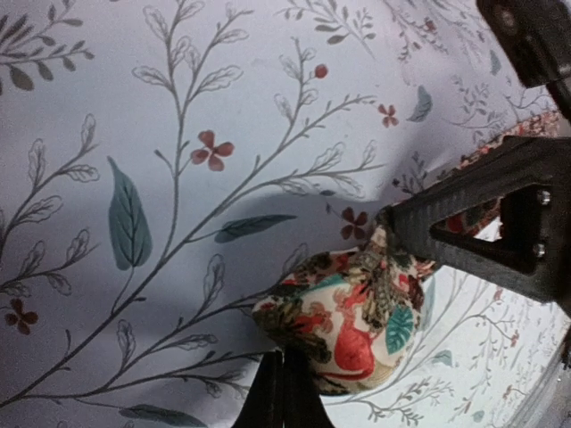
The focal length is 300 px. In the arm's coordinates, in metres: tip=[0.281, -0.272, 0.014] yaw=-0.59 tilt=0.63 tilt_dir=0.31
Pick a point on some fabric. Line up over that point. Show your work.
Fabric: at (348, 307)
Where the gripper would land: (270, 351)
Offset right in the image ~ 0.014 m
Offset up in the image ~ 0.022 m
Image right, in the arm's axes = (cos(yaw), sin(yaw)) = (cos(-0.59), sin(-0.59)) = (0.831, -0.556)
Image up, in the arm's axes = (-sin(yaw), cos(yaw)) = (0.556, 0.831)
Move = offset right * image right + offset up * image up = 0.014 * (0.831, -0.556) + 0.022 * (0.556, 0.831) = (0.024, 0.010) m
New position = tip + move = (0.281, -0.272) + (0.024, 0.010) = (0.305, -0.262) m
Distance to move = sqrt(0.024**2 + 0.010**2) = 0.026 m
Lined up before the move (within 0.02 m)? 0.026 >= 0.02, so no
